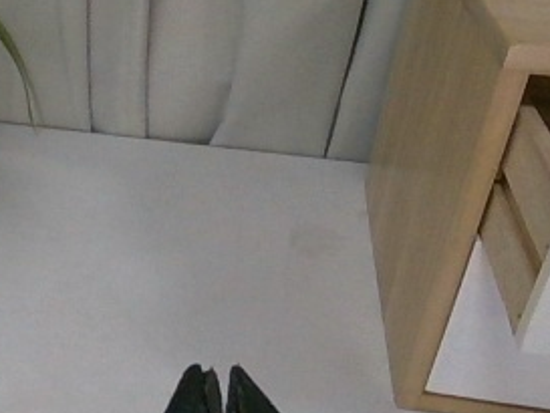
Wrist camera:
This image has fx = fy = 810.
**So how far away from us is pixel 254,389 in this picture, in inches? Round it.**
Roughly 4 inches from the viewpoint.

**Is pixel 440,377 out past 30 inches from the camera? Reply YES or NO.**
NO

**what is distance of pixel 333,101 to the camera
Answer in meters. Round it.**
0.67 meters or so.

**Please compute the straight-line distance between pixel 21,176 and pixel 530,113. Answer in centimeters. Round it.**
About 40 centimeters apart.

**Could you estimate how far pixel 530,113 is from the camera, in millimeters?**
366 millimeters.

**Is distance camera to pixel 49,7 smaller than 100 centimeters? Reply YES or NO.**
YES

